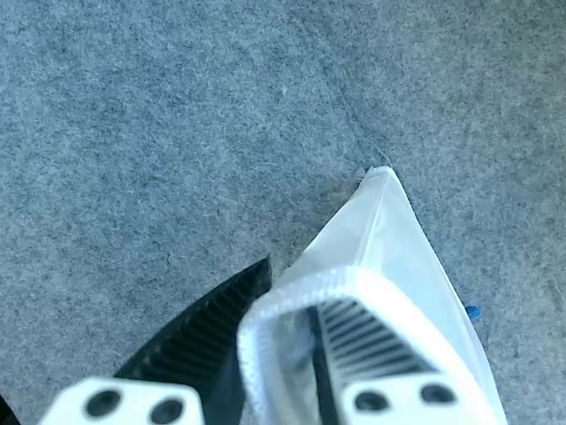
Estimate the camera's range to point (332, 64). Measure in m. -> 0.264 m
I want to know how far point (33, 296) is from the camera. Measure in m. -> 0.267 m
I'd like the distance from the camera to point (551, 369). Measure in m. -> 0.304 m
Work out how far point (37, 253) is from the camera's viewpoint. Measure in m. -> 0.264 m
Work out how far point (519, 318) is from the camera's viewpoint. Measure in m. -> 0.297 m
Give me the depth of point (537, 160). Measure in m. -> 0.283 m
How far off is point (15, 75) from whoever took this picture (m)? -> 0.249 m
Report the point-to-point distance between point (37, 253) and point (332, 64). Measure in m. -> 0.231 m
